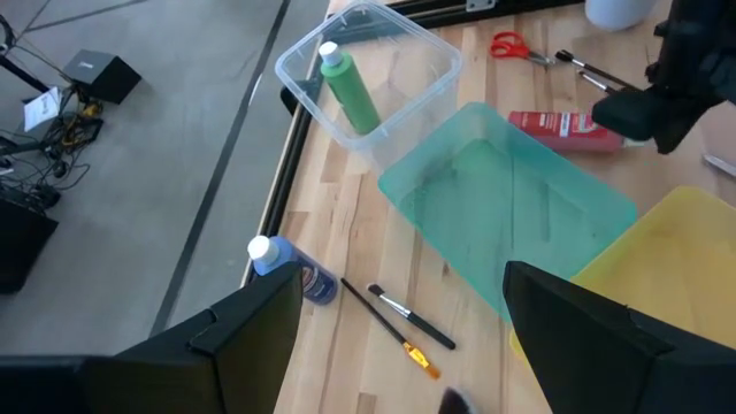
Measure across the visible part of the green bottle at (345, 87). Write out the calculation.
Real size ≈ 4.5 cm
Endpoints: (334, 93), (361, 80)
Apparent size = sqrt((361 - 334)^2 + (93 - 80)^2) = 30 px
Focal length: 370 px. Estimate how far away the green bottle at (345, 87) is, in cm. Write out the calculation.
Depth = focal length * real size / apparent size = 370 * 4.5 / 30 = 55.5 cm
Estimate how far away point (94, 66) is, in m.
2.76
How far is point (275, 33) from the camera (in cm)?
250.9
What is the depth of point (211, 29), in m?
2.83
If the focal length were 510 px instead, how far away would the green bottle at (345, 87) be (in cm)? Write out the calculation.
Depth = focal length * real size / apparent size = 510 * 4.5 / 30 = 76.5 cm
